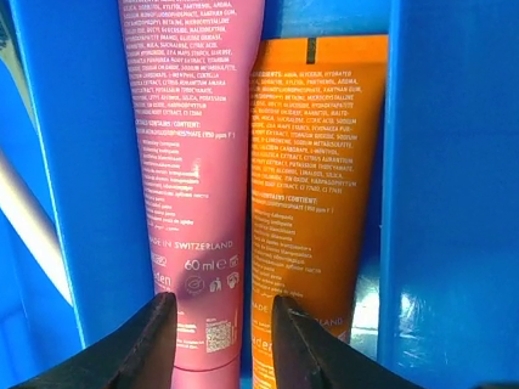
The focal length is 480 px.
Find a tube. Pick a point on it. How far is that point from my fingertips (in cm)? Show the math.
Where the fingertips would meet: at (222, 303), depth: about 14.9 cm
Tube: at (316, 89), depth: about 13.4 cm
Ahead = object depth - fingertip depth = 13.4 - 14.9 = -1.5 cm
Right of the fingertips: about 2.7 cm
Down from the fingertips: about -6.2 cm
Distance = sqrt(ahead^2 + right^2 + down^2) = sqrt((-1.5)^2 + 2.7^2 + (-6.2)^2) = 6.9 cm
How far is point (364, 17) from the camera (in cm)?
13.0
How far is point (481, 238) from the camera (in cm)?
14.4
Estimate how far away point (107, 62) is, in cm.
13.7
